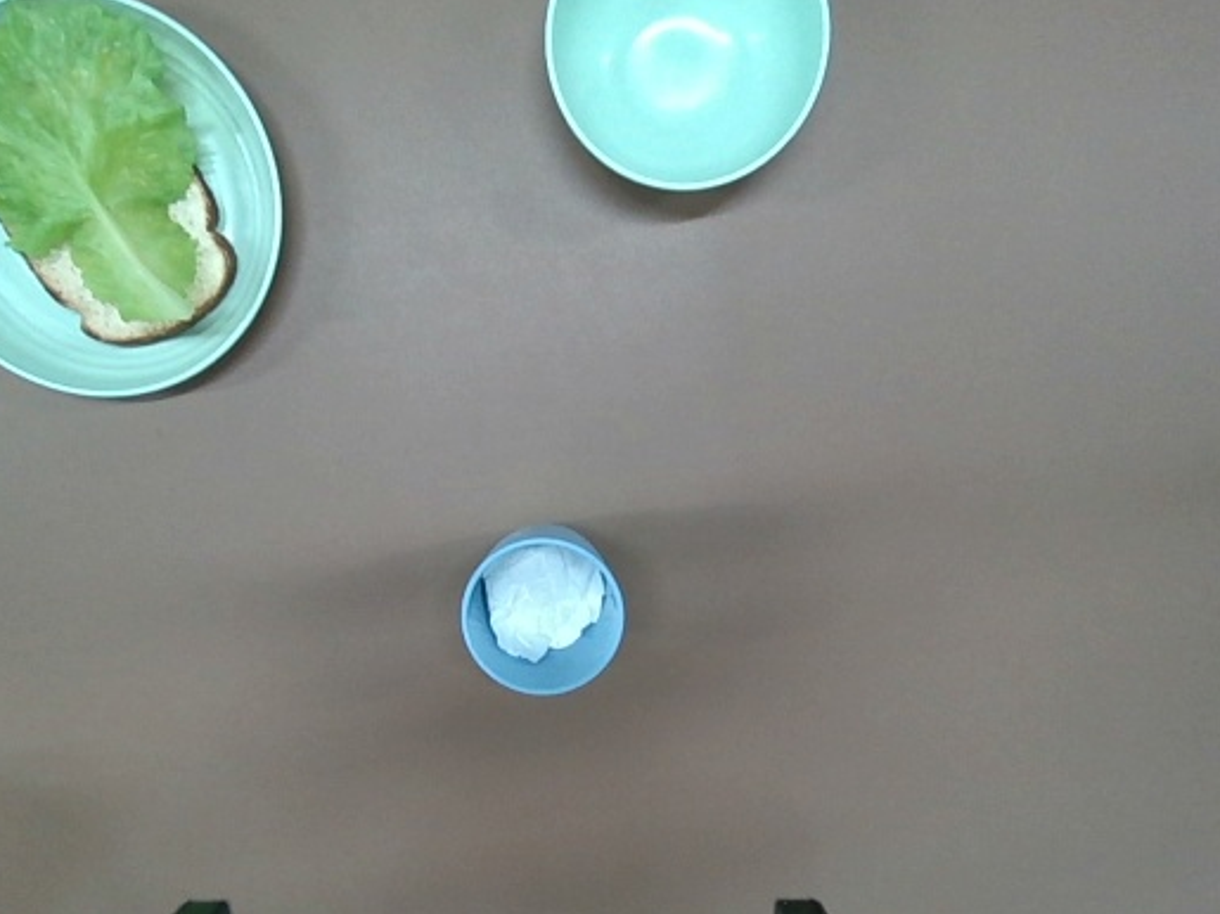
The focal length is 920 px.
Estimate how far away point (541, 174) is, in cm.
49.2
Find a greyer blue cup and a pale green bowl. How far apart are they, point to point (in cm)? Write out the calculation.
Greyer blue cup: at (569, 668), depth ≈ 48.3 cm
Pale green bowl: at (685, 91), depth ≈ 47.4 cm
Difference in the image plane ≈ 30.7 cm
Depth difference = 48.3 − 47.4 = 0.9 cm
Straight-line distance = √(difference in the image plane² + depth difference²) = √(30.7² + 0.9²) = 30.7 cm
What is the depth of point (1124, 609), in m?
0.555
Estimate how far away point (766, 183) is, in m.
0.495
